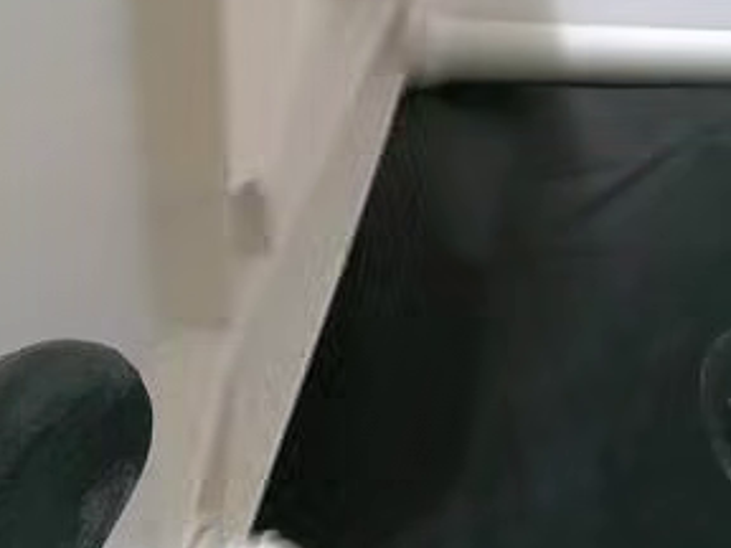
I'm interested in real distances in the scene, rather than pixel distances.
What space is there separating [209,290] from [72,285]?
0.025 m

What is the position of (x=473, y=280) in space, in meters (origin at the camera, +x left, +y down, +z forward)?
(-0.037, 0.002, 0.361)

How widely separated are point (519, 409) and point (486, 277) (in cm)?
8.5

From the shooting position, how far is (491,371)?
11.93 inches

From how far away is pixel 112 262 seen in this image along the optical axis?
0.466 feet

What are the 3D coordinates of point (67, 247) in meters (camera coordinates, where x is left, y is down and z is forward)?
(0.042, -0.004, 0.143)

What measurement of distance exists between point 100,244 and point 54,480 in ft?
0.223

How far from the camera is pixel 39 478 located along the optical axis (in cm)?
7.5

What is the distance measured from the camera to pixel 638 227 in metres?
0.402

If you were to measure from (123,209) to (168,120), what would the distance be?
0.015 meters

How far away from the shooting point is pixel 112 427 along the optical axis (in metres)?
0.092

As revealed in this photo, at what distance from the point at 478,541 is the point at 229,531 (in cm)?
7.3

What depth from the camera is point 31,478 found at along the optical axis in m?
0.074

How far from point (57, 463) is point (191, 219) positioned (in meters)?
0.081

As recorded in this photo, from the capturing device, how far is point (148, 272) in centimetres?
14.5

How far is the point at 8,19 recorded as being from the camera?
5.29 inches

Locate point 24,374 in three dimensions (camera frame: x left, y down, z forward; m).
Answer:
(0.028, 0.008, 0.084)

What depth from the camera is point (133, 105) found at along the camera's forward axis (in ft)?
0.447
